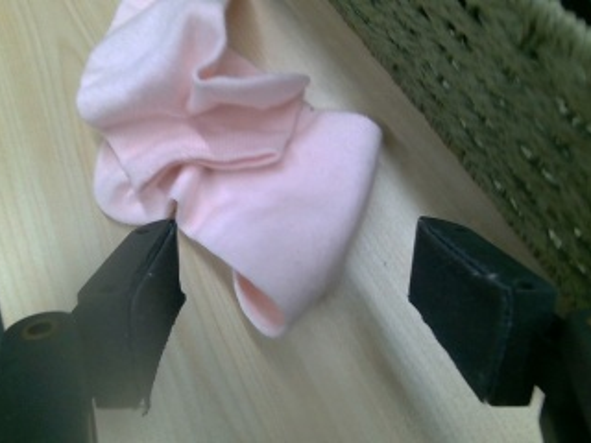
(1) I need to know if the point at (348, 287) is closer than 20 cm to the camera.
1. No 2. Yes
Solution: 2
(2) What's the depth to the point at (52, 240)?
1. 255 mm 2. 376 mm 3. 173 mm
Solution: 3
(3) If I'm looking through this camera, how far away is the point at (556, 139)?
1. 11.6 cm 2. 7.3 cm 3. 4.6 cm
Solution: 1
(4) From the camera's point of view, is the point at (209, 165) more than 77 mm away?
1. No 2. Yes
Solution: 2
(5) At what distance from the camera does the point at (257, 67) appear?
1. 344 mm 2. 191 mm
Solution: 2
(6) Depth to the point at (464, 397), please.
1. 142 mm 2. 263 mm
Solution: 1
